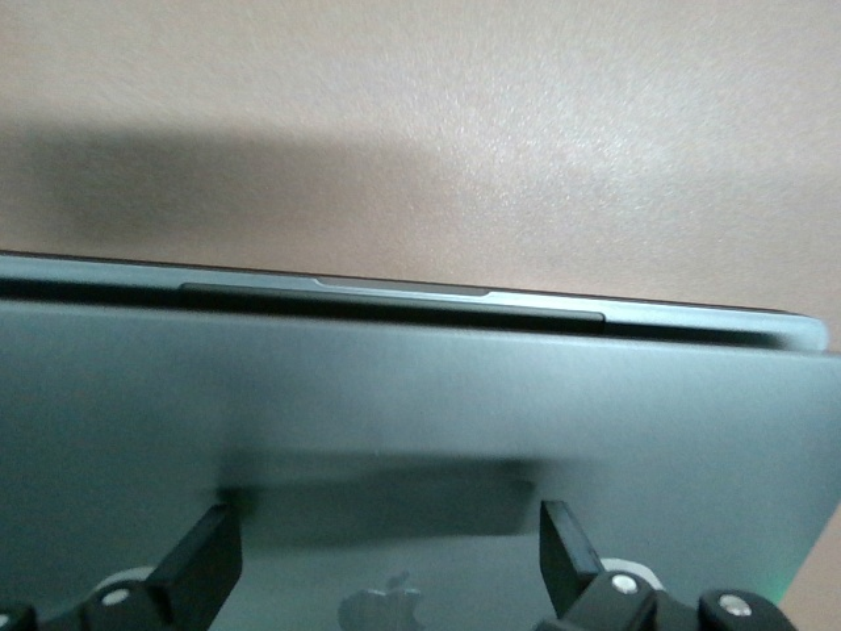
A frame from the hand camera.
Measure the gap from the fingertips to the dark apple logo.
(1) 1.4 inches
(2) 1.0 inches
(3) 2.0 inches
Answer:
(1)
